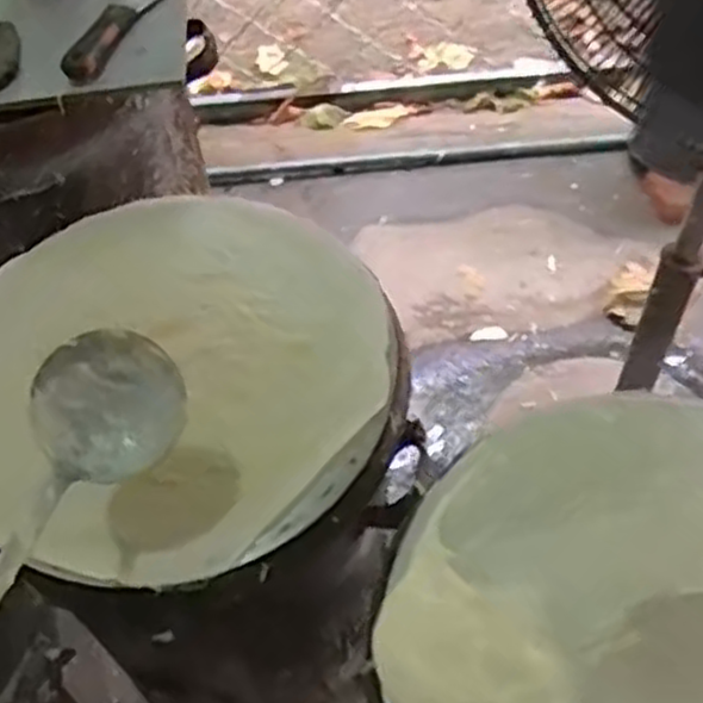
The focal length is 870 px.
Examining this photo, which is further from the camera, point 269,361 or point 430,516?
point 269,361

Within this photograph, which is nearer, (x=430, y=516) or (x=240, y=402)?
(x=430, y=516)

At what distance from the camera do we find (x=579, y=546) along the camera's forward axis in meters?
0.614

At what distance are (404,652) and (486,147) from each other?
67.22 inches

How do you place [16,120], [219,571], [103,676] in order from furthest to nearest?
[103,676] > [16,120] > [219,571]

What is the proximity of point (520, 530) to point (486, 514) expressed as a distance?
26mm

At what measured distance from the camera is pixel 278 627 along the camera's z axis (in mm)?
839

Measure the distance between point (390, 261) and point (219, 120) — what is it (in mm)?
750

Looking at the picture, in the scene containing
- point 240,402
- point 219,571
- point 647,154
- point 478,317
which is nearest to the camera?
point 219,571

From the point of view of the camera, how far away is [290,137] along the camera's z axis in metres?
2.198

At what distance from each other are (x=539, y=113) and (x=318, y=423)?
5.541 feet

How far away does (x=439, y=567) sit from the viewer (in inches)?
24.31

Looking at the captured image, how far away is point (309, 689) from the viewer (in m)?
1.006

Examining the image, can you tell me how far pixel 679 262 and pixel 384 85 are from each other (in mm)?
1452

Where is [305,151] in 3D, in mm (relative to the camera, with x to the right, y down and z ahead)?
(-116, -502, 2156)

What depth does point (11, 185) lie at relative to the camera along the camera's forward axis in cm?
90.5

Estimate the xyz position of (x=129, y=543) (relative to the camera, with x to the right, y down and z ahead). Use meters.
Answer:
(-0.167, 0.144, 0.647)

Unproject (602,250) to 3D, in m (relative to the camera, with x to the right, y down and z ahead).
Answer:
(0.529, -0.216, 1.892)

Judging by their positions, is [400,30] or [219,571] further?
[400,30]

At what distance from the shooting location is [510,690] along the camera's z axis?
1.868ft

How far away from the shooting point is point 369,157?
2139 millimetres

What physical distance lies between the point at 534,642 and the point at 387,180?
1593 millimetres

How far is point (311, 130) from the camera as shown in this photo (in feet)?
7.312
